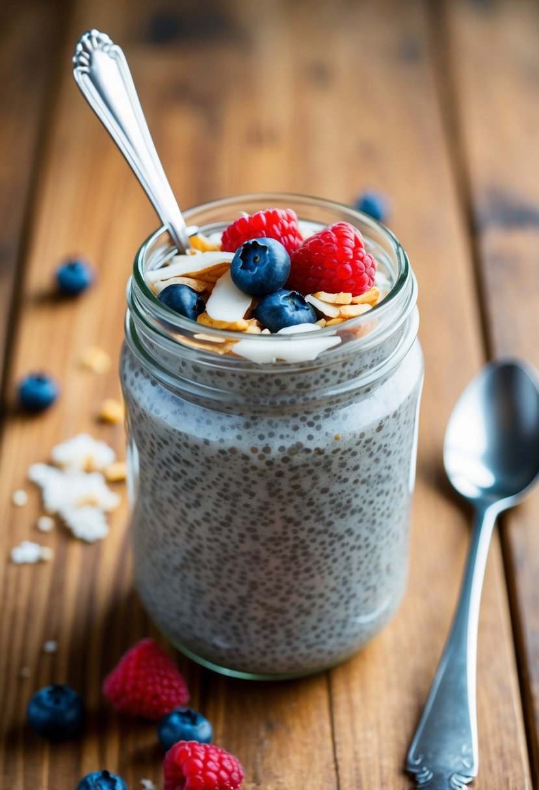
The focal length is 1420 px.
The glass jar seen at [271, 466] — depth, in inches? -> 14.6 inches from the camera.
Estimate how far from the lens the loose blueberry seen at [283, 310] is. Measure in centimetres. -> Estimated at 36.5 centimetres.
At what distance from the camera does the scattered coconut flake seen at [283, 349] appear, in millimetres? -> It's 357 millimetres away.
